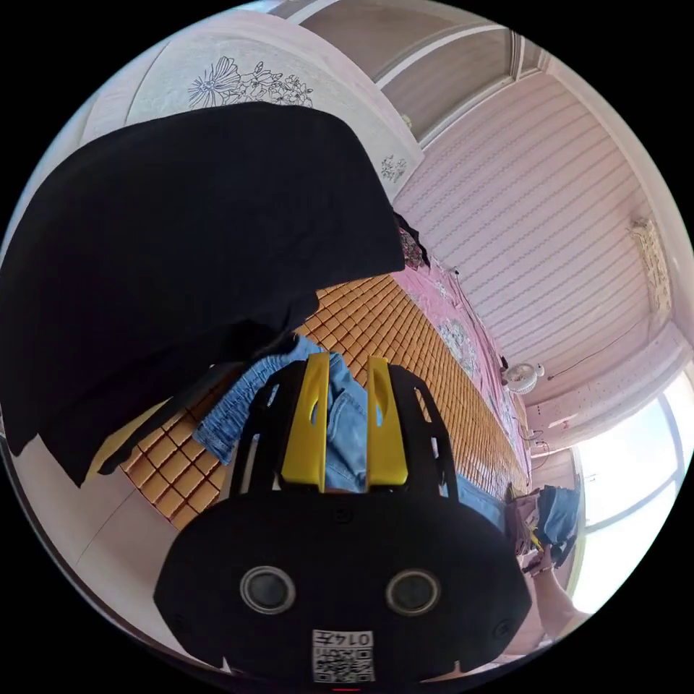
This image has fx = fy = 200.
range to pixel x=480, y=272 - 161.4 centimetres
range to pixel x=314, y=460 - 6.5 centimetres
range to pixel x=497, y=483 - 64.3 centimetres
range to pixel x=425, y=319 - 80.6 centimetres
